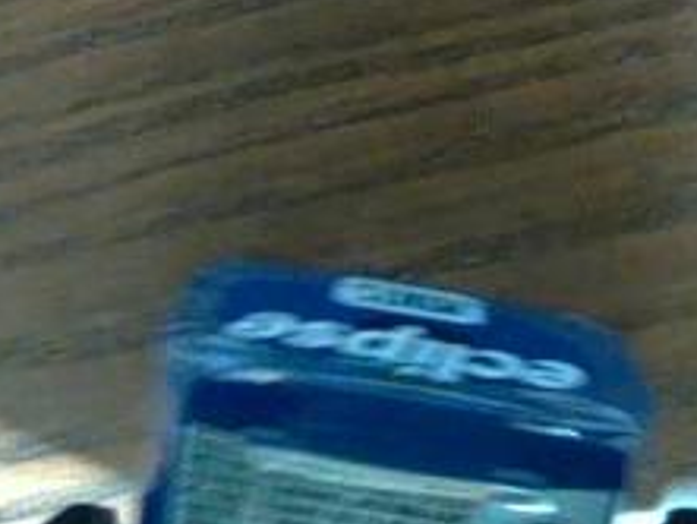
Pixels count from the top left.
Operator: Depth to the surface at (244, 83), please. Give it in m. A rough figure will do. Leave out the unit.
Robot: 0.10
Operator: From the camera's point of view, is the surface at (307, 516) more than 0.039 m away?
Robot: yep
Operator: I'm checking: the surface at (222, 137) further than 0.052 m from the camera?
Robot: yep
Operator: How far from the camera would you say the surface at (477, 55) is? Give it in m. A rough figure will do. Leave out the unit.
Robot: 0.09
Operator: Length of the straight line joining the surface at (118, 156) and the surface at (307, 516)? Give it in m. A rough figure will do. Leave out the unit.
Robot: 0.04
Operator: i need the depth for the surface at (118, 156)
Give it in m. A rough figure will do. Leave out the unit.
Robot: 0.10
Operator: For this image, determine the depth of the surface at (518, 146). Give it in m. A rough figure will do. Leave out the unit.
Robot: 0.10
Operator: From where this photo was taken, how far away is the surface at (370, 475)? Give it in m. A rough figure will do. Leave out the unit.
Robot: 0.08
